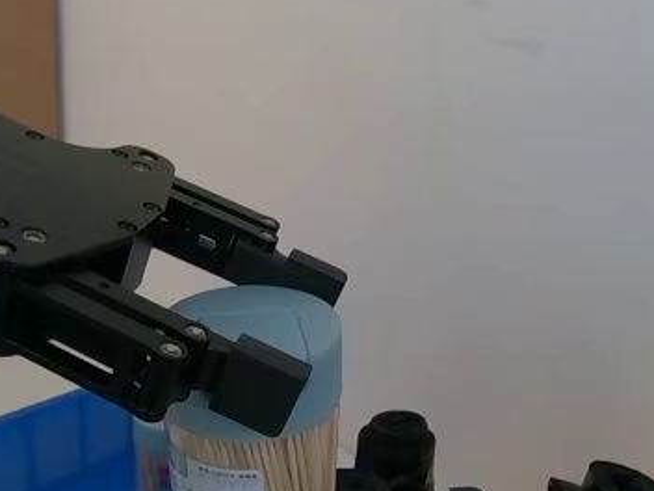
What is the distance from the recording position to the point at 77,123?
0.87 m

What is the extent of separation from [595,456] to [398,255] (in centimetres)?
19.7

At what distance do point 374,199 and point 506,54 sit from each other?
149mm

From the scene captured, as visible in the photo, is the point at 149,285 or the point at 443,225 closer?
the point at 443,225

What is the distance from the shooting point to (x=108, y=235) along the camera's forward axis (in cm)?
17.7

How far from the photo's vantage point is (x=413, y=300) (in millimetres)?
563

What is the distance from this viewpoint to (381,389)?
602 millimetres

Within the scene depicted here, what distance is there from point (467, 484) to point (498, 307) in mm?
147

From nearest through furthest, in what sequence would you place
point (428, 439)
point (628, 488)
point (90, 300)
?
point (90, 300), point (628, 488), point (428, 439)

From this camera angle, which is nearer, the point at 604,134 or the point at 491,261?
the point at 604,134

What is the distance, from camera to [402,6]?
0.53 meters

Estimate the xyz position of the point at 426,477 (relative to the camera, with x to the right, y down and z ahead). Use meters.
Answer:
(0.051, 0.118, 0.371)

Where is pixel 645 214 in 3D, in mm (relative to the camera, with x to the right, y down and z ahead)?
(184, -17, 436)

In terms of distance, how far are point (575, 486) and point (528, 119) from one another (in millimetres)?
235

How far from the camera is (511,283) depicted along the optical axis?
1.652 feet

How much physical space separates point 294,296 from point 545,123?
0.31 metres

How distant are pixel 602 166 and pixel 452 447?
24.0 cm

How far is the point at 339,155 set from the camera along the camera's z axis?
594mm

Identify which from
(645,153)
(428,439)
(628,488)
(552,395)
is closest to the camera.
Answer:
(628,488)

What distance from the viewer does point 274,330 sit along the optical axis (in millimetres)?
187

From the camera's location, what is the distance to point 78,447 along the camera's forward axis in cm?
55.7

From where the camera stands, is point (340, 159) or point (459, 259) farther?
point (340, 159)

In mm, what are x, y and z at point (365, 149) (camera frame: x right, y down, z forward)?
(29, -73, 574)
